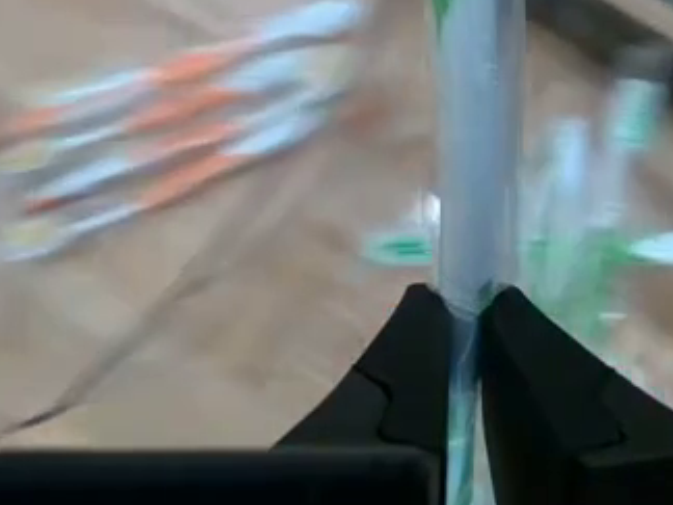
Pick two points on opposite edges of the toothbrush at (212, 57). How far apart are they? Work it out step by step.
Real size: about 19.5 cm
Opposite edges: (4, 126), (361, 9)
Size in the image = sqrt((361 - 4)^2 + (126 - 9)^2) = 376 px
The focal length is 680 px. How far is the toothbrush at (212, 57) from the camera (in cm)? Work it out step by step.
Depth = focal length * real size / size in the image = 680 * 19.5 / 376 = 35.3 cm
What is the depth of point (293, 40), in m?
0.333
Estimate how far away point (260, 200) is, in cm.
33.0
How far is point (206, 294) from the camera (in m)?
0.323
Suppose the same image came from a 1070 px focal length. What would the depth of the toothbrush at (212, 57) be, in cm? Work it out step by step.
Depth = focal length * real size / size in the image = 1070 * 19.5 / 376 = 55.5 cm
